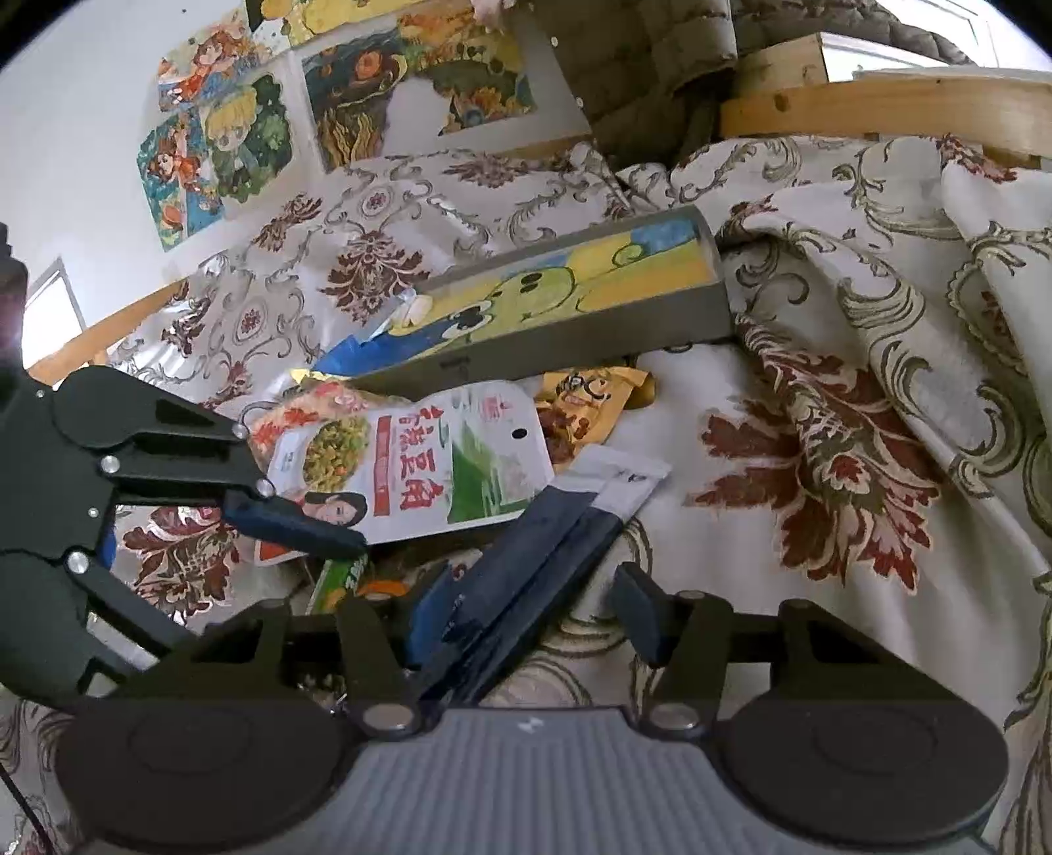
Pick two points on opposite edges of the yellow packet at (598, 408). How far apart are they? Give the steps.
Physical size: about 6.3 cm
Endpoints: (541, 424), (652, 394)
Size in pixels = sqrt((652 - 541)^2 + (424 - 394)^2) = 115 px
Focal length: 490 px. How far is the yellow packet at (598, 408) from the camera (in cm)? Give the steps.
Distance = focal length * physical size / size in pixels = 490 * 6.3 / 115 = 26.8 cm
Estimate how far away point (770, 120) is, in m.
0.43
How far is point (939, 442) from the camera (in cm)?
13.5
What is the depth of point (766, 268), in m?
0.30
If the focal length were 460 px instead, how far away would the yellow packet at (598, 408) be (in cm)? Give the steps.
Distance = focal length * physical size / size in pixels = 460 * 6.3 / 115 = 25.2 cm
